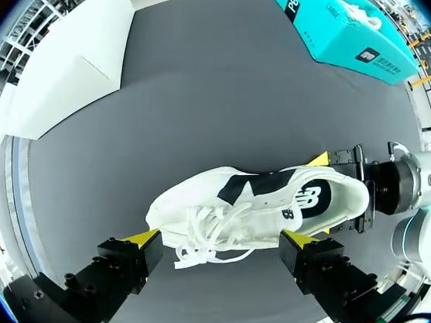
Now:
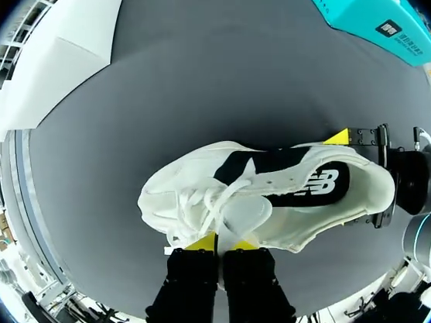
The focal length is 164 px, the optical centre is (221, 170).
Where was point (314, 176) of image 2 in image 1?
[300, 194]
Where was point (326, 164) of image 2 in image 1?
[309, 182]
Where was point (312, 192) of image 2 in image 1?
[299, 207]
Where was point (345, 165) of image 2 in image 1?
[326, 182]
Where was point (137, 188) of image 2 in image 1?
[143, 206]
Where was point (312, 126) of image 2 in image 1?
[297, 152]
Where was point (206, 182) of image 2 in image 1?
[211, 201]
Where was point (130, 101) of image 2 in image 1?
[139, 126]
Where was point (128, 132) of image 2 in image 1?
[136, 155]
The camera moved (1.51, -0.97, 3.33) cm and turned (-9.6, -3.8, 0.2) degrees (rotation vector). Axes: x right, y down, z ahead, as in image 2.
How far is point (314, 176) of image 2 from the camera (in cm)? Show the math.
Same point in image 1: (300, 194)
Lens distortion: too large to triangulate
Depth by eye: about 16.8 cm
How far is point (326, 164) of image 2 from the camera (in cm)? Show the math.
Same point in image 1: (309, 182)
Lens distortion: too large to triangulate
Depth by eye: about 16.2 cm
